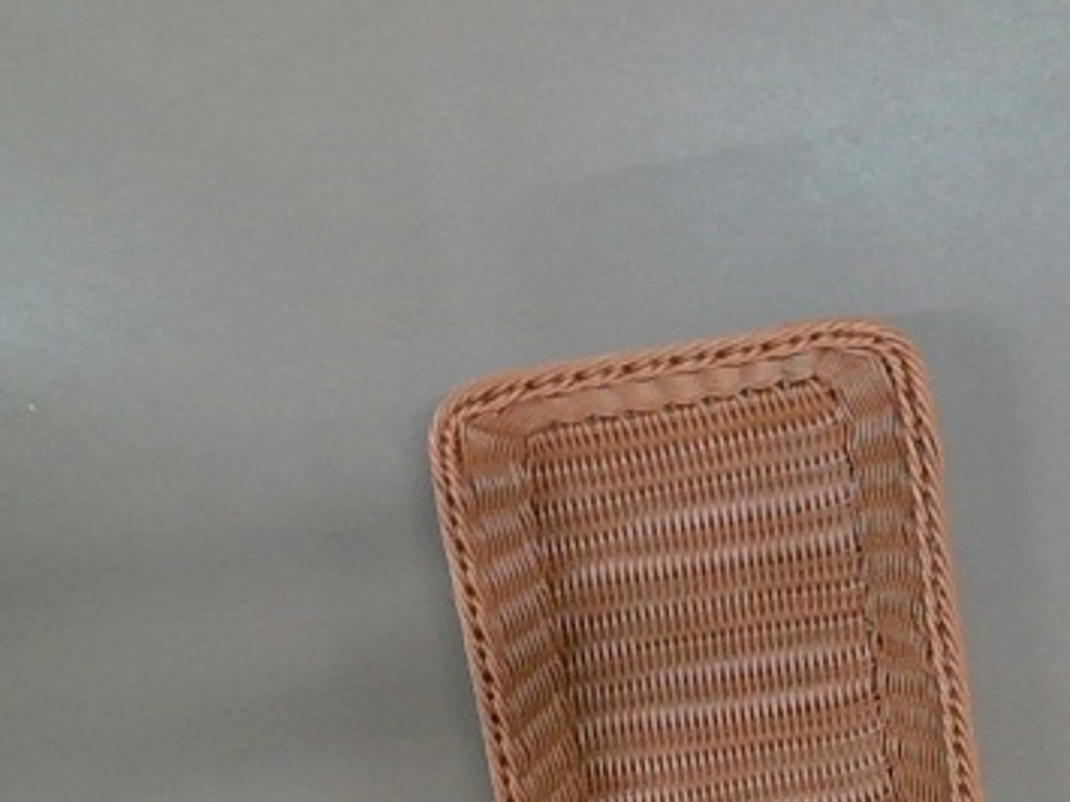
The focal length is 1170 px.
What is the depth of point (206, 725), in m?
0.67
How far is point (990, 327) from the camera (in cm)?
60.9
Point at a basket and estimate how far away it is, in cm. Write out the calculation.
Location: (700, 565)
Opposite edges: (481, 709), (960, 630)
Size in pixels = √((960 − 481)² + (709 − 630)²) = 485 px
Physical size ≈ 24.4 cm
Depth = focal length × physical size ÷ size in pixels = 1170 × 24.4 ÷ 485 = 58.9 cm
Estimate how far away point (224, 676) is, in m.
0.67
